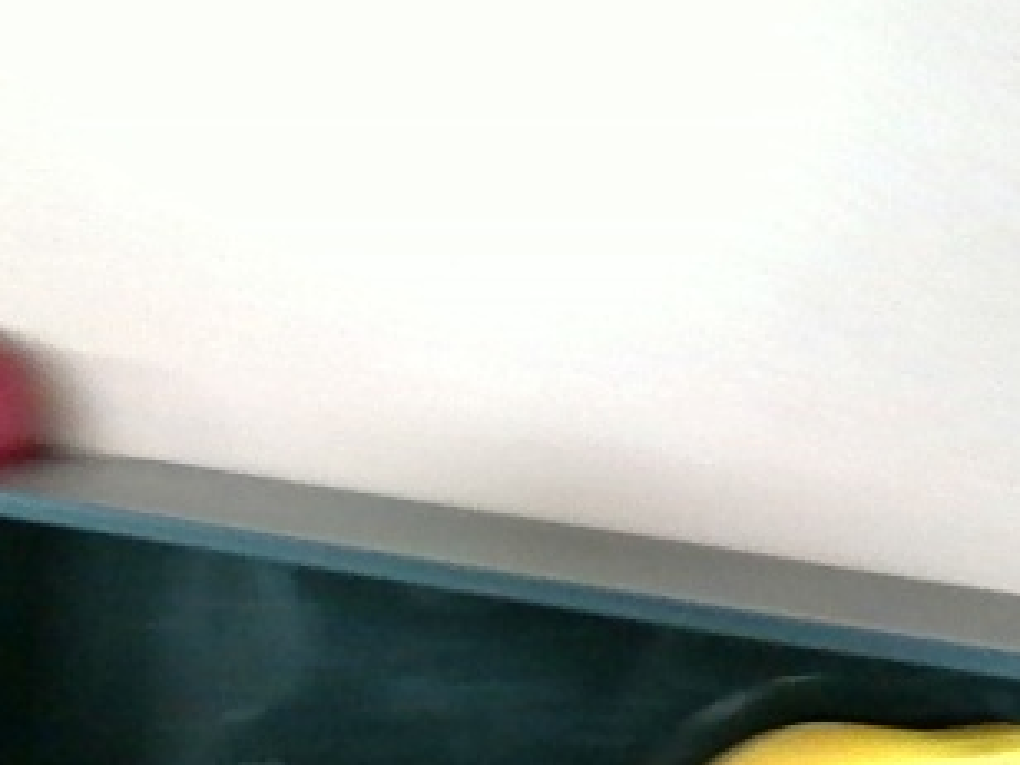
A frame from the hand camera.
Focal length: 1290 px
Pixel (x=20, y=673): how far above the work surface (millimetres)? 27
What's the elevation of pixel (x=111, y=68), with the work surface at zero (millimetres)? 0
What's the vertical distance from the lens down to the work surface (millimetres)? 298
